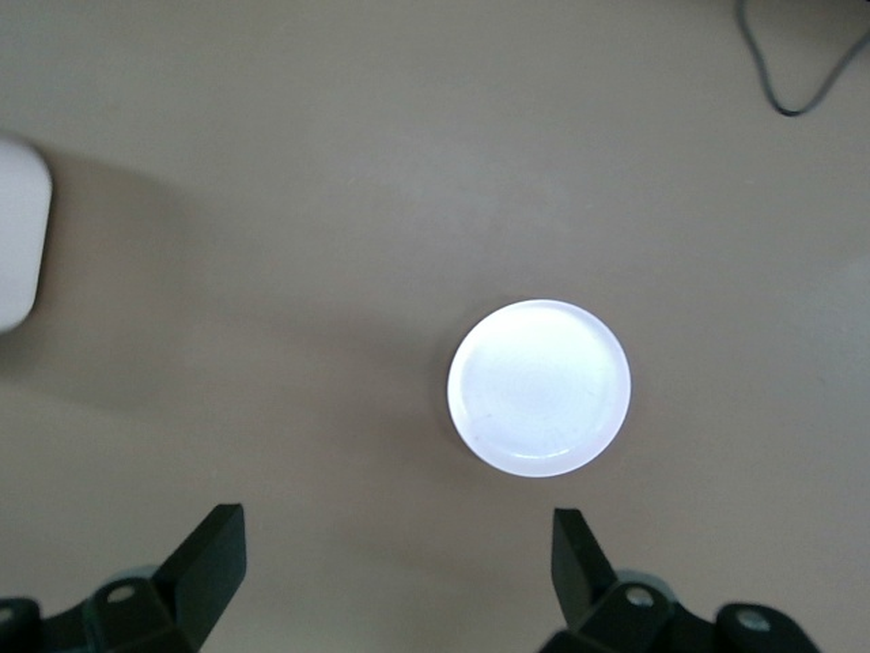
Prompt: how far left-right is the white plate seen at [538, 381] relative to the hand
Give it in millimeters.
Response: Right 118 mm

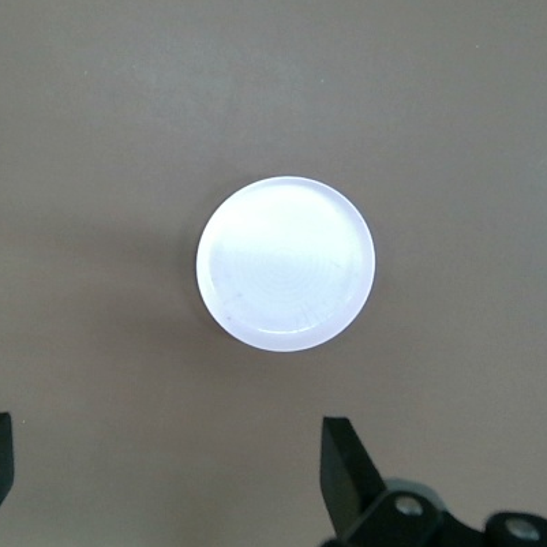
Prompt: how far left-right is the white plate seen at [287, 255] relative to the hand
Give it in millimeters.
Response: Right 99 mm

